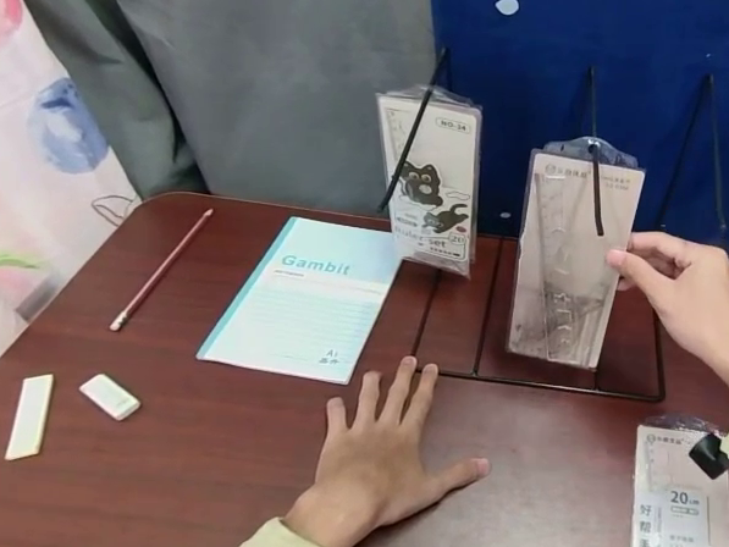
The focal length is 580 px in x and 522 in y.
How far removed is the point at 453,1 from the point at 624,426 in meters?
0.451

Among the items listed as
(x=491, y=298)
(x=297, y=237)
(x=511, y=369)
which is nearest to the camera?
(x=511, y=369)

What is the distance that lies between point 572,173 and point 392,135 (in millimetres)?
160

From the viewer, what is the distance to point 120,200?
749mm

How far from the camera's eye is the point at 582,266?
441mm

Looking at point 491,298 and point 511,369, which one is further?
point 491,298

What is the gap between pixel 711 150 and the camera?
0.495 m

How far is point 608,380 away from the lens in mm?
548

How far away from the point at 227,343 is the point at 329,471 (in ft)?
0.680

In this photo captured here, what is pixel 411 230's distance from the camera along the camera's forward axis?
1.885 feet

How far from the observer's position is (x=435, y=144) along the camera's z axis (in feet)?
1.580

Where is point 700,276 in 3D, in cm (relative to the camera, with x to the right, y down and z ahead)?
(23.4, 0.6, 36.8)

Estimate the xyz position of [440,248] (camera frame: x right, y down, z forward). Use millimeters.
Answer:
(73, -27, 579)

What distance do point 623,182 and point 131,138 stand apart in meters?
0.585

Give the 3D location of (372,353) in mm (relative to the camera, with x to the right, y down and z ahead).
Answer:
(10, 87, 599)

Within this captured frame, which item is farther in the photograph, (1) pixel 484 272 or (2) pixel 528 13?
(1) pixel 484 272

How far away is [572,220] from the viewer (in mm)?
421

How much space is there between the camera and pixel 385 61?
53.4 cm

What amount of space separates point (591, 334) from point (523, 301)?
0.224 feet

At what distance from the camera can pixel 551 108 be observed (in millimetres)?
503

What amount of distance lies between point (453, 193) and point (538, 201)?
10.2cm

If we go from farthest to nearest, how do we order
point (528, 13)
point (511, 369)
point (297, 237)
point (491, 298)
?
point (297, 237) → point (491, 298) → point (511, 369) → point (528, 13)
